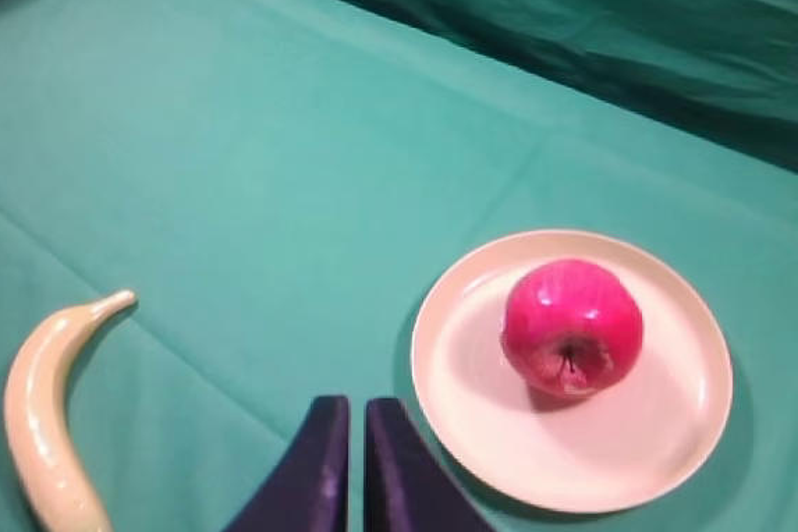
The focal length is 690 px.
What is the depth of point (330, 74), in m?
0.62
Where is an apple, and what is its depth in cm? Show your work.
Pixel: (574, 327)
Edge pixels: (530, 272), (611, 385)
Size in the image = √((611 - 530)² + (385 - 272)²) = 139 px
True size ≈ 7.7 cm
Distance = focal length × true size / size in the image = 690 × 7.7 / 139 = 38.2 cm
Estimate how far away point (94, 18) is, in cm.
71.7
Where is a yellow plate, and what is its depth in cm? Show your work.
Pixel: (631, 460)
Edge pixels: (412, 371), (733, 371)
Size in the image = 733 - 412 = 321 px
True size ≈ 18.8 cm
Distance = focal length × true size / size in the image = 690 × 18.8 / 321 = 40.4 cm
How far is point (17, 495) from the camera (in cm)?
43.4
